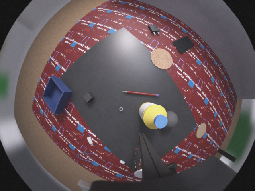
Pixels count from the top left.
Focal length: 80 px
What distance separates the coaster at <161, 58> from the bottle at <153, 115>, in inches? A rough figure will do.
around 10 inches
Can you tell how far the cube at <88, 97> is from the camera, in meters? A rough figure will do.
around 0.28 meters
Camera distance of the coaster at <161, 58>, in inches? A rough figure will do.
around 12 inches
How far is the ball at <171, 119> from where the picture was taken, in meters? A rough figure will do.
around 0.24 meters
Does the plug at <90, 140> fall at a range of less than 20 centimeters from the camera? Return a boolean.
false
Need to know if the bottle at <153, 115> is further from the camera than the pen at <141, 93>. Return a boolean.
false
